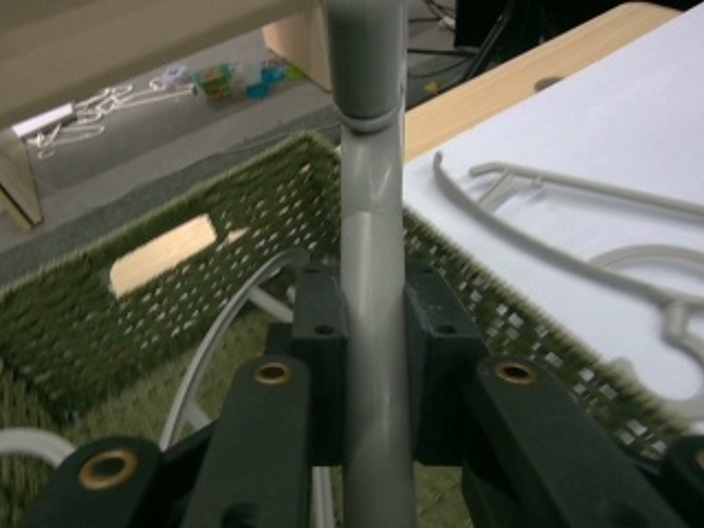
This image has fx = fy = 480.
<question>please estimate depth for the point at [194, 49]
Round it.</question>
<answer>1.5 m</answer>
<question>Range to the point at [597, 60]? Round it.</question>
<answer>0.6 m</answer>
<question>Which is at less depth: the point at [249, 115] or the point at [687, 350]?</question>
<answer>the point at [687, 350]</answer>
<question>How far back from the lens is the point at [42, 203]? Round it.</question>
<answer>1.6 m</answer>
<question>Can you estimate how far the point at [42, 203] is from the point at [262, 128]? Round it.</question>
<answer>0.8 m</answer>
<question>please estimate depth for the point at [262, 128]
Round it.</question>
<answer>1.8 m</answer>
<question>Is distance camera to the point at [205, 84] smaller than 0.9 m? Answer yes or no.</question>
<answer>no</answer>
